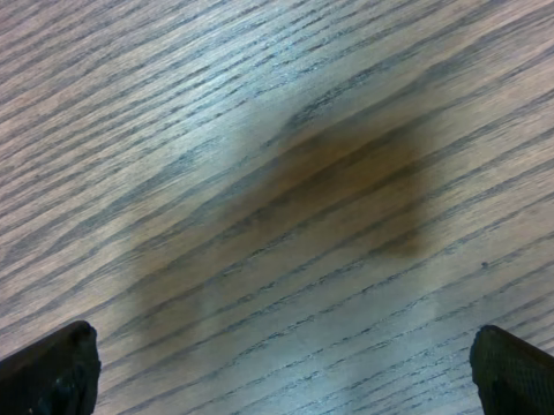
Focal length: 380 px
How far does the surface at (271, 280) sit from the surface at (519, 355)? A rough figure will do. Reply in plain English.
The distance from the surface at (519, 355) to the surface at (271, 280) is 74 millimetres.

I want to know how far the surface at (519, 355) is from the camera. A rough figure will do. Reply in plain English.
From the viewpoint of this photo, the surface at (519, 355) is 74 millimetres away.

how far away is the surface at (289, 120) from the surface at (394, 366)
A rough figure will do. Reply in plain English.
The distance from the surface at (394, 366) to the surface at (289, 120) is 92 millimetres.

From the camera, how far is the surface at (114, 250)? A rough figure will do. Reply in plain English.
The distance from the camera to the surface at (114, 250) comes out to 129 millimetres.

